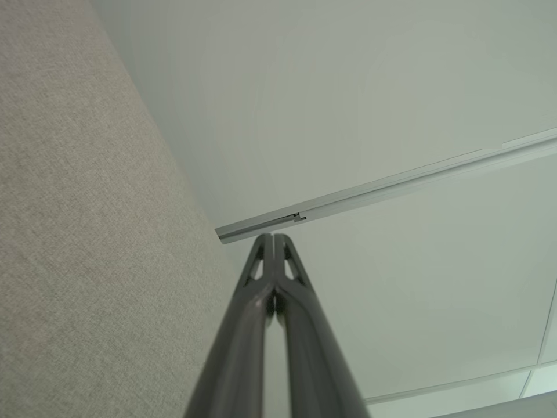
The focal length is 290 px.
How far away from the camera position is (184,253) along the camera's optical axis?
33.0 cm

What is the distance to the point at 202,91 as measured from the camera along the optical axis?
0.60m

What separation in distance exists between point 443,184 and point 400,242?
201 millimetres

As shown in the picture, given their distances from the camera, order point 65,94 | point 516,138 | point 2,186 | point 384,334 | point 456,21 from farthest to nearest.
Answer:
point 384,334, point 516,138, point 456,21, point 65,94, point 2,186

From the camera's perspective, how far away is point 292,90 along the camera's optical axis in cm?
60.6

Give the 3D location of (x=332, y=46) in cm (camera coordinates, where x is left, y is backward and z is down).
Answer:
(-10.8, -56.3, -32.7)

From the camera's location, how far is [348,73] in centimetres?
59.0

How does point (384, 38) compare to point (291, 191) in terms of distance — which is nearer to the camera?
point (384, 38)

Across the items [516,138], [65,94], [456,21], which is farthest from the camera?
[516,138]

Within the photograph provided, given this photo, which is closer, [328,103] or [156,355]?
[156,355]

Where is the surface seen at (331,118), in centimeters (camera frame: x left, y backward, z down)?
(-11.8, -63.8, -20.3)

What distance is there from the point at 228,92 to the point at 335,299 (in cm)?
69.9

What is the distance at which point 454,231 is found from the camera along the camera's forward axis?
0.80m

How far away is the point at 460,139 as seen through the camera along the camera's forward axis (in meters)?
0.66

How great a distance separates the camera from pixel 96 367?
0.18 meters

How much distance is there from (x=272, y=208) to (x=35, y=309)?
2.006 feet

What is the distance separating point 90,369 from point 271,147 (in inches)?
22.00

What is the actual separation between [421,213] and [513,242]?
302 mm

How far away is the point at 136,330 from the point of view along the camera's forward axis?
0.23m

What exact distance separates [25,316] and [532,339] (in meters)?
1.45

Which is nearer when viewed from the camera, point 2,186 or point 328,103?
point 2,186

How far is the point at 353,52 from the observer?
56.8cm

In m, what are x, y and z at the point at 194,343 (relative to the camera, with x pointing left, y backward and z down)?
(0.086, -0.293, 0.138)
